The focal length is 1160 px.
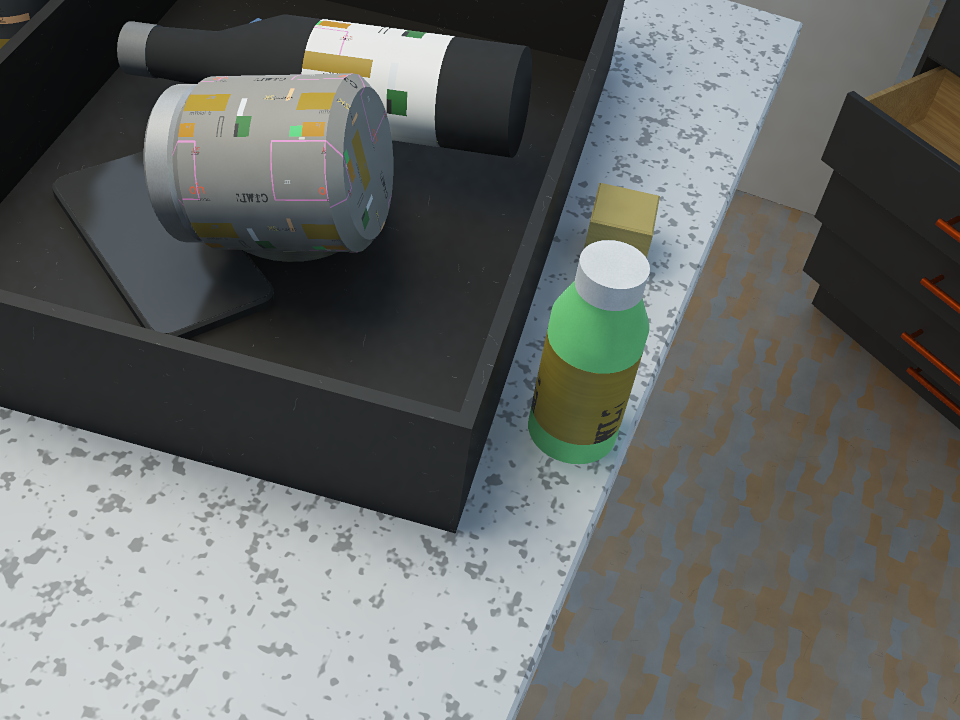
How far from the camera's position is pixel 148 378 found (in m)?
0.498

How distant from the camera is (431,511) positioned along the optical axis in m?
0.514

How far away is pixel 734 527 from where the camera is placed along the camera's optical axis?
170.0 cm

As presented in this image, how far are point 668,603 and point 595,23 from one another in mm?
1023

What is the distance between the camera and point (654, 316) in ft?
2.066

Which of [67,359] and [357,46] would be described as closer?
[67,359]

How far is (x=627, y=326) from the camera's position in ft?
1.627

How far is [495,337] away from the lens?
1.649 feet

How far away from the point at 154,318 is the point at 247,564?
0.479ft

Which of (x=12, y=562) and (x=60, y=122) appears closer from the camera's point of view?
(x=12, y=562)

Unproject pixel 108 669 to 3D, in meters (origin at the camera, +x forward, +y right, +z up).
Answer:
(0.462, -0.148, -0.123)

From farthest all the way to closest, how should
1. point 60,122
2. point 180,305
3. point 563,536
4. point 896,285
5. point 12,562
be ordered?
1. point 896,285
2. point 60,122
3. point 180,305
4. point 563,536
5. point 12,562

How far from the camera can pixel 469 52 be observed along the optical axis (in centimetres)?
61.1

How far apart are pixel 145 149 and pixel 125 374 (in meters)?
0.107

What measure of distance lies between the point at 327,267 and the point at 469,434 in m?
0.191

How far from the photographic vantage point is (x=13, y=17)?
649mm

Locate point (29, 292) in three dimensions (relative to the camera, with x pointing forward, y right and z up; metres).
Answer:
(0.590, -0.229, 0.034)
